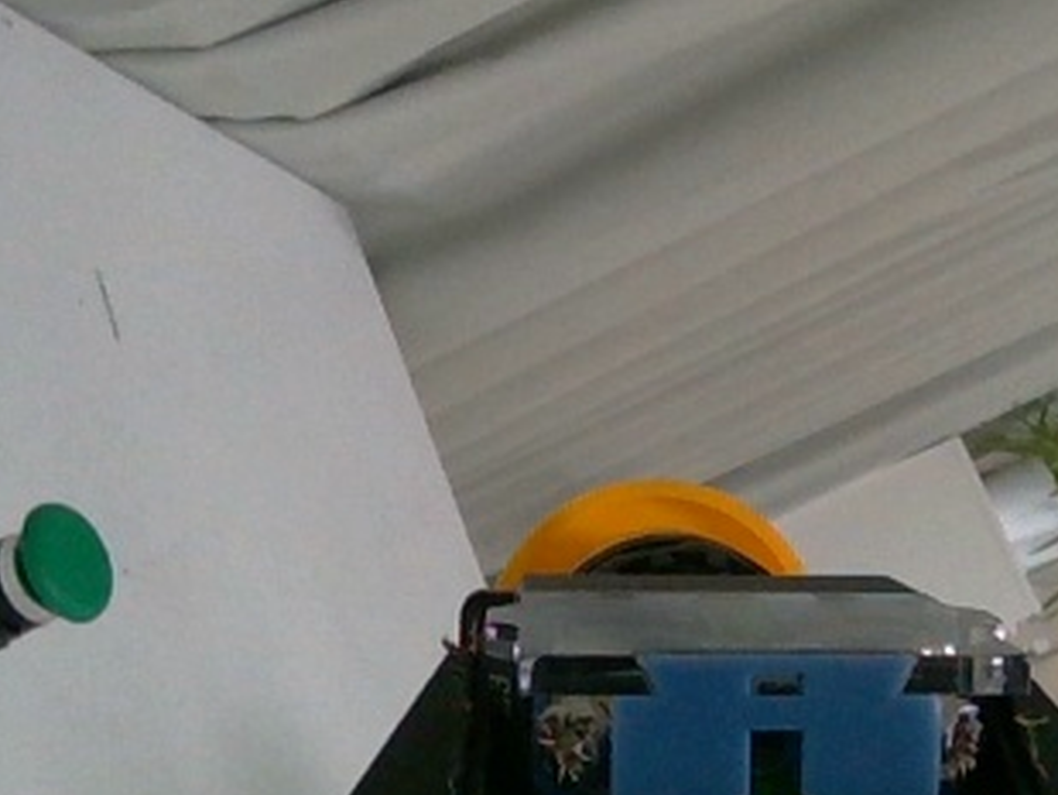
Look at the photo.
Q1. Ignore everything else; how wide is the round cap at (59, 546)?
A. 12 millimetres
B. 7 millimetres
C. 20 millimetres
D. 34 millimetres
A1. D. 34 millimetres

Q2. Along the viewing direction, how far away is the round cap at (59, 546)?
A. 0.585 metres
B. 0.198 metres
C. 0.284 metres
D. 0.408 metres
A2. D. 0.408 metres

